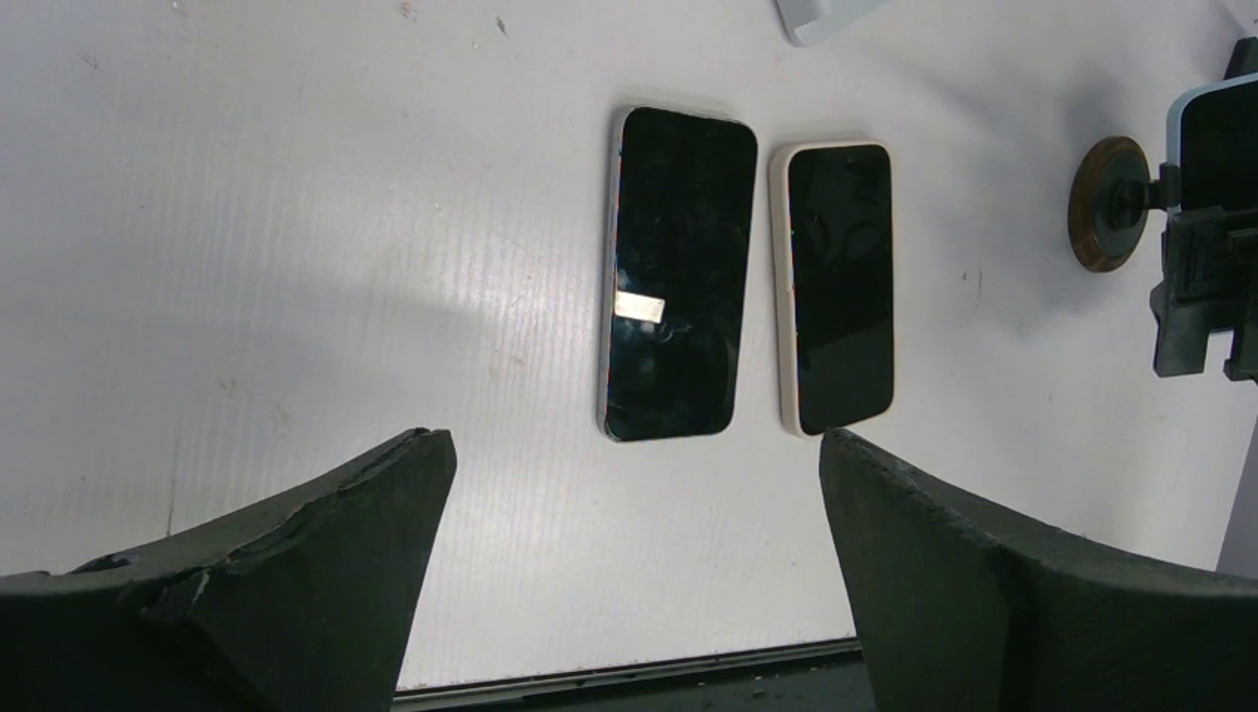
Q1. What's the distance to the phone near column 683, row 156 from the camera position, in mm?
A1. ~278 millimeters.

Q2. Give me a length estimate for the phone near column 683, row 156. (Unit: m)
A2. ~0.14 meters.

